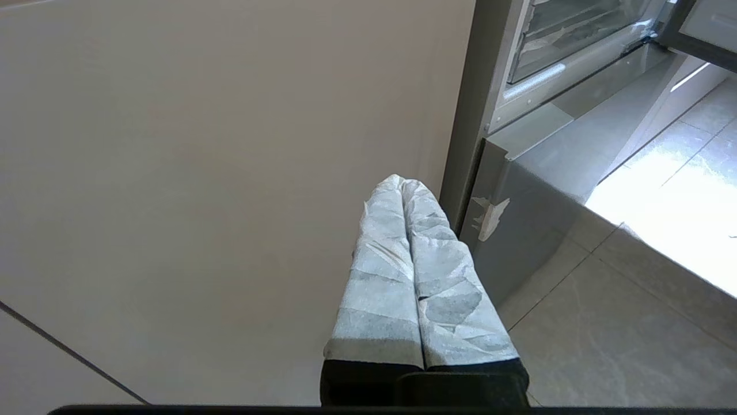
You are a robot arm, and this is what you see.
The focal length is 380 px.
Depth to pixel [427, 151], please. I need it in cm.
roughly 55.4 cm
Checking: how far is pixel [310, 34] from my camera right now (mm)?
roughly 328 mm
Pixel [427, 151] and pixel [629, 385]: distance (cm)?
roughly 93.5 cm
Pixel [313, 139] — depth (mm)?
roughly 396 mm
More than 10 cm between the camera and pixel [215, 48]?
yes
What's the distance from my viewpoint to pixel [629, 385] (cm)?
roughly 100.6 cm
